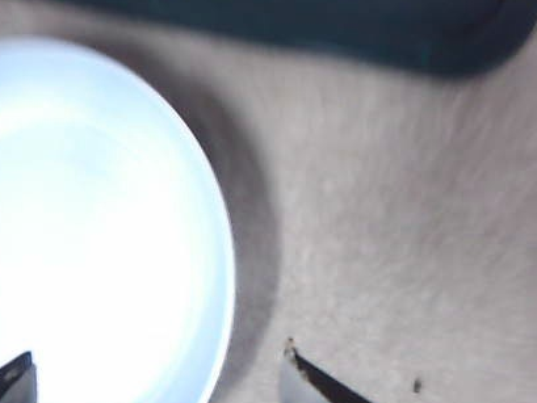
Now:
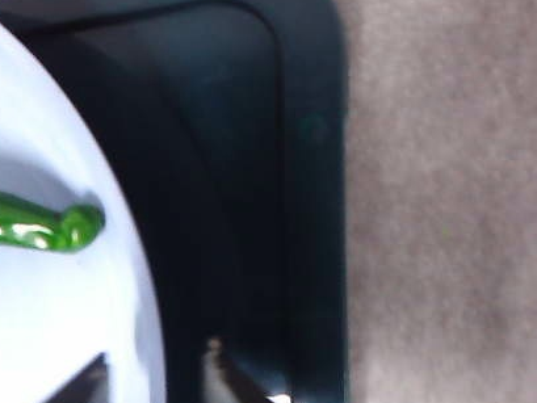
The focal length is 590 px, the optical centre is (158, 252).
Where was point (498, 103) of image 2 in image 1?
out of view
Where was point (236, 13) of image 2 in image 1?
out of view
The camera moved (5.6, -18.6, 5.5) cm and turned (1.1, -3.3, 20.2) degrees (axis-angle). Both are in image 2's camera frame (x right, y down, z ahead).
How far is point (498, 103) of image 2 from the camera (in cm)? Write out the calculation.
In image 1: out of view, so can't triangulate
Estimated depth ~ 12.0 cm
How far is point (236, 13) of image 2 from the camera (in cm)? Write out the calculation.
In image 1: out of view, so can't triangulate
Estimated depth ~ 13.5 cm
